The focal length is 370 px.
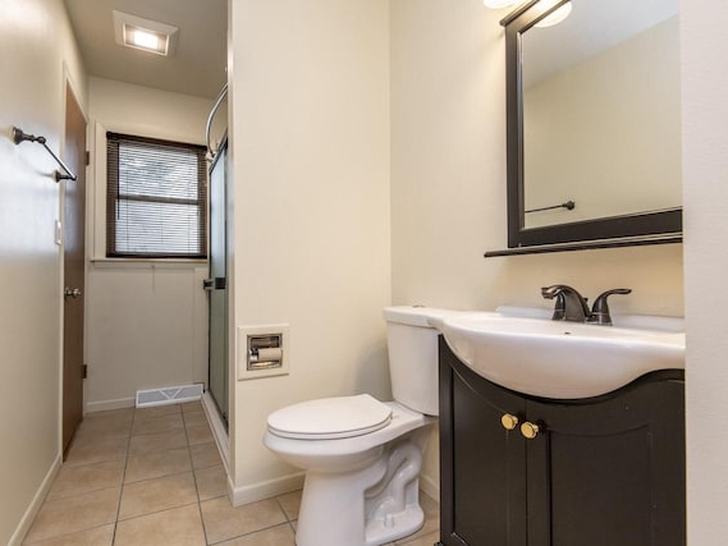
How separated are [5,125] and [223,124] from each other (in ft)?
6.20

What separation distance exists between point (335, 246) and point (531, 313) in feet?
3.00

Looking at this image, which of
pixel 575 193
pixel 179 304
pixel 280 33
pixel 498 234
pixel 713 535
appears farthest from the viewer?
pixel 179 304

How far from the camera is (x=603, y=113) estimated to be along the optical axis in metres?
1.03

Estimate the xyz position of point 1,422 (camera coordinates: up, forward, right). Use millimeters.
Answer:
(-474, 1142, -1147)

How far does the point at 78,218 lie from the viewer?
2.26 metres

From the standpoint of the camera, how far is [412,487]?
4.81ft

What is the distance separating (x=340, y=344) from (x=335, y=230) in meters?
0.54

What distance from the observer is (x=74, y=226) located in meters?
2.16

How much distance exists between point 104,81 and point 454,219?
2782 mm

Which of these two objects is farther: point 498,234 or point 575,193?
point 498,234

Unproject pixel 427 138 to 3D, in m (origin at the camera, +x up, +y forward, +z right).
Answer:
(0.59, 1.65, 0.28)

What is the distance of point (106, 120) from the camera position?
104 inches

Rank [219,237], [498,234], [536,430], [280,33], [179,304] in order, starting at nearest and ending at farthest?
[536,430], [498,234], [280,33], [219,237], [179,304]

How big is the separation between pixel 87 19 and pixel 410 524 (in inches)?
119

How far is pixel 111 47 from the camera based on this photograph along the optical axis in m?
2.32

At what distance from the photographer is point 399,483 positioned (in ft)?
4.67

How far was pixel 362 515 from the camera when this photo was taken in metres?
1.29

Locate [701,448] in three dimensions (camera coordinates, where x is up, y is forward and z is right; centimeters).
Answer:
(-21, 46, 40)

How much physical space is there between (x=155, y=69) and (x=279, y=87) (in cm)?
155

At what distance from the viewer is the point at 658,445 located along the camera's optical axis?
654 millimetres

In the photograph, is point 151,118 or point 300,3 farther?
point 151,118

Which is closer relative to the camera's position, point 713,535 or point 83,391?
point 713,535
